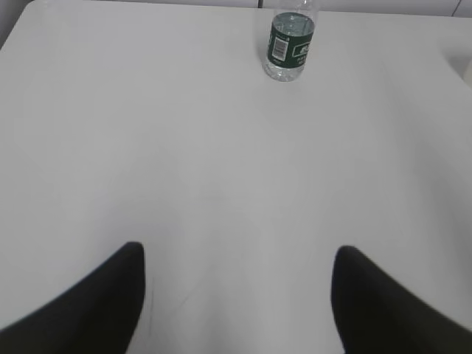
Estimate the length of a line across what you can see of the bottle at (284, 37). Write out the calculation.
Actual size ≈ 5.4 cm
Endpoints: (271, 35), (309, 42)
Size in the image = √((309 − 271)² + (42 − 35)²) = 39 px
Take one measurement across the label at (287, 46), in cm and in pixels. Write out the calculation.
Actual size ≈ 5.6 cm
Endpoints: (269, 43), (308, 51)
Size in the image = √((308 − 269)² + (51 − 43)²) = 40 px
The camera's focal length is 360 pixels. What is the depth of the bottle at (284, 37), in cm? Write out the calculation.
Depth = focal length × actual size / size in the image = 360 × 5.4 / 39 = 49.8 cm
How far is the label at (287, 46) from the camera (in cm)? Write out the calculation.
Depth = focal length × actual size / size in the image = 360 × 5.6 / 40 = 50.4 cm
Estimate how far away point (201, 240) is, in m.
0.371
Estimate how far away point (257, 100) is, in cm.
51.3
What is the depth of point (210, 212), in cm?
39.2
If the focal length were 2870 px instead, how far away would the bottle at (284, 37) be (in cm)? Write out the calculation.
Depth = focal length × actual size / size in the image = 2870 × 5.4 / 39 = 397.4 cm
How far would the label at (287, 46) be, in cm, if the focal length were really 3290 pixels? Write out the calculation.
Depth = focal length × actual size / size in the image = 3290 × 5.6 / 40 = 460.6 cm
